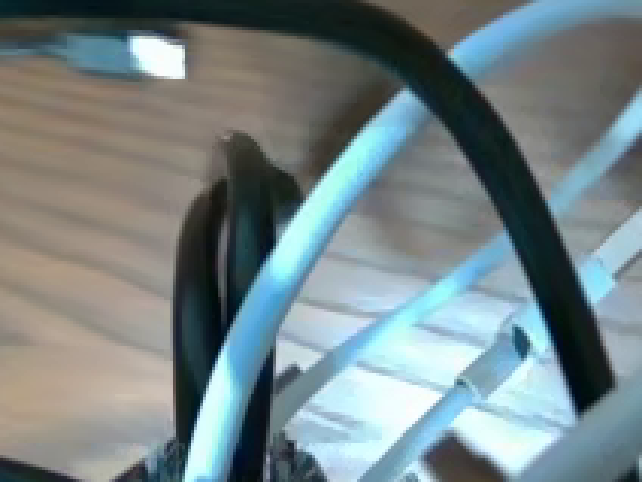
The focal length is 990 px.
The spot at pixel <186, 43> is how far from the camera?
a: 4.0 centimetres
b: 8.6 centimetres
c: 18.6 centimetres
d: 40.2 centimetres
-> c: 18.6 centimetres
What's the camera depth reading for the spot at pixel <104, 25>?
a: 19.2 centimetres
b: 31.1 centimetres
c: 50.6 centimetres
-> a: 19.2 centimetres
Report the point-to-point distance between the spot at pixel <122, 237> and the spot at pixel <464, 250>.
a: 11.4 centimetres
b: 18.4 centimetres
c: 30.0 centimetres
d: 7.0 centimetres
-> d: 7.0 centimetres
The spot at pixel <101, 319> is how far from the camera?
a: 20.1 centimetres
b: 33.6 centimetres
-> a: 20.1 centimetres
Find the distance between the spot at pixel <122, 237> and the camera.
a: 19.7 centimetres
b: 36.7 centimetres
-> a: 19.7 centimetres
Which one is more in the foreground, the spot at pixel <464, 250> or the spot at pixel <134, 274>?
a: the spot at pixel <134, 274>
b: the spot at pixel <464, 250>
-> b: the spot at pixel <464, 250>
